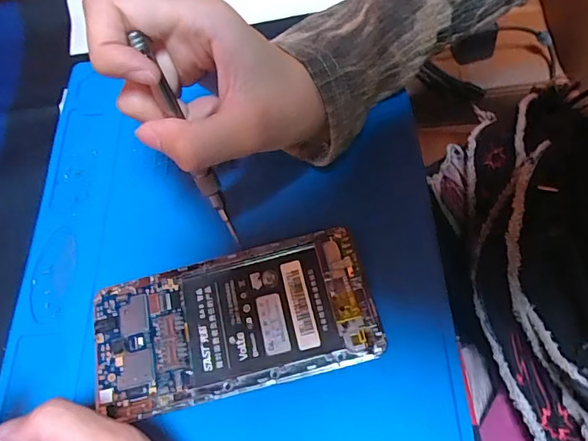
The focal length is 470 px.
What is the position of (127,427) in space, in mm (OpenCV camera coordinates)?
(-63, 78, 179)

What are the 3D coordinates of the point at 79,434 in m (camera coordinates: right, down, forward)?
(-0.078, 0.078, 0.172)

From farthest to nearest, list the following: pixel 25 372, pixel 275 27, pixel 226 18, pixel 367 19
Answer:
1. pixel 275 27
2. pixel 367 19
3. pixel 25 372
4. pixel 226 18

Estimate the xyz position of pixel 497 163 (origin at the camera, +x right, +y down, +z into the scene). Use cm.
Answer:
(18.3, -5.1, 42.5)

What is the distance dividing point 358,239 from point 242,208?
0.067m

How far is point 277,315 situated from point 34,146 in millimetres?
211

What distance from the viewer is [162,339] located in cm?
23.5

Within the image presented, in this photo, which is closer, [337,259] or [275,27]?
[337,259]

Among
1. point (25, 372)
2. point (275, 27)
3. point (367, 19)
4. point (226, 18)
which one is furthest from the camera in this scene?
point (275, 27)

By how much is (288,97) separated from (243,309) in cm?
10.7

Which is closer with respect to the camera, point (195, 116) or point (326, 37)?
point (195, 116)

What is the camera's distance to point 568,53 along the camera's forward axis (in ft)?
2.089

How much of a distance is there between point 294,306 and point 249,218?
57 mm

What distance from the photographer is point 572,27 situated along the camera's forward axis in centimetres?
60.8

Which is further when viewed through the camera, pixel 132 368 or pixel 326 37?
pixel 326 37

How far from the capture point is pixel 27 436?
0.177 meters

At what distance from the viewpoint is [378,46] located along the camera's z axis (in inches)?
9.95

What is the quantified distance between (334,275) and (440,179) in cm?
25.9

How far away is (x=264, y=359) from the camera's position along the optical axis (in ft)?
0.752

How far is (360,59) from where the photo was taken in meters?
0.249

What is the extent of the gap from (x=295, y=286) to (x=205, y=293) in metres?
0.048

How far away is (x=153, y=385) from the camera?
0.741 ft

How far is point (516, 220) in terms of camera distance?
13.29 inches
